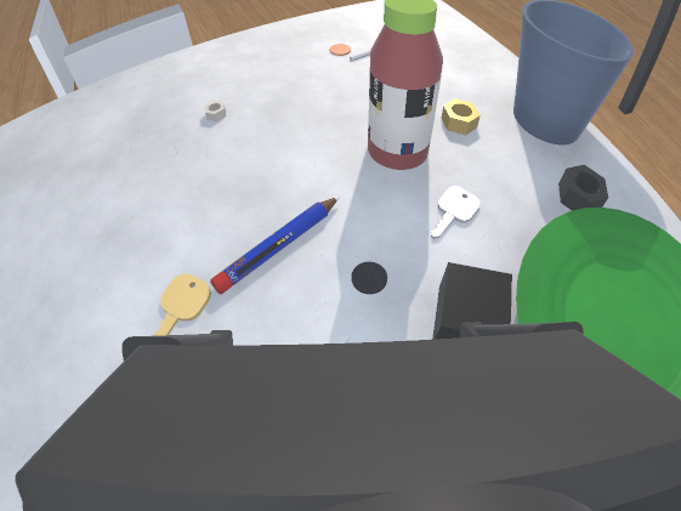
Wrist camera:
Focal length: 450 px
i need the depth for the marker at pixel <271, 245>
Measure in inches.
Its depth is about 10.4 in.

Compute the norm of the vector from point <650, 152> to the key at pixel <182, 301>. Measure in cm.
I get 158.0 cm.

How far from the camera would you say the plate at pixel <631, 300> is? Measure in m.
Close to 0.249 m.

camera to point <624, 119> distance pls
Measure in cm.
The camera is 135.5 cm from point <624, 119>.

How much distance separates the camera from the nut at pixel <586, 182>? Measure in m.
It's roughly 0.296 m from the lens.

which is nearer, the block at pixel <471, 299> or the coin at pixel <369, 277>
I'd say the block.

